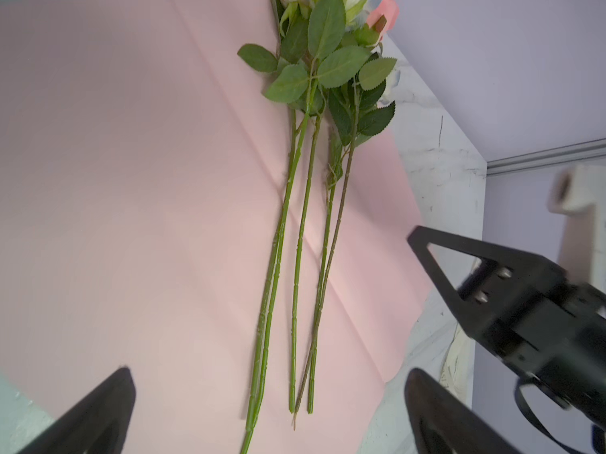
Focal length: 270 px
> Is the claw right of the bouquet at (325, 64)?
A. Yes B. No
B
> With this view, which vertical direction should the gripper go to avoid bumping into the bouquet at (325, 64)?
A. up B. down
B
